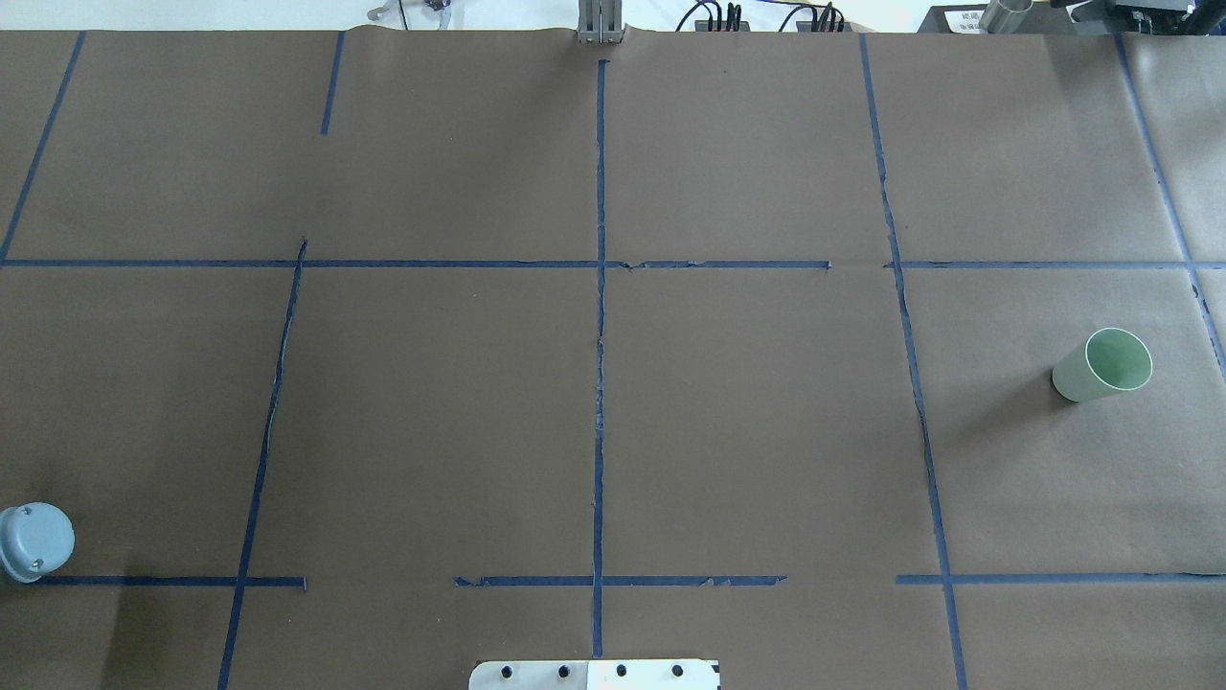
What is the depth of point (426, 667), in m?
0.72
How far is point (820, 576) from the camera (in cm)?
76.2
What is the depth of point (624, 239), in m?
0.92
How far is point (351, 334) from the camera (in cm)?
85.8
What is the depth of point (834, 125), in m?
0.98
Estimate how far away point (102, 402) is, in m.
0.82
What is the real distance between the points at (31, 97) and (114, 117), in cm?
13.1
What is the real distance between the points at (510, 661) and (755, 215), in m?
0.64
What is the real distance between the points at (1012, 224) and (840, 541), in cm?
51.5
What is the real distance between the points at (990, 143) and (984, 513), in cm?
54.1
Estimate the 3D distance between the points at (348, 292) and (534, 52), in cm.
46.8
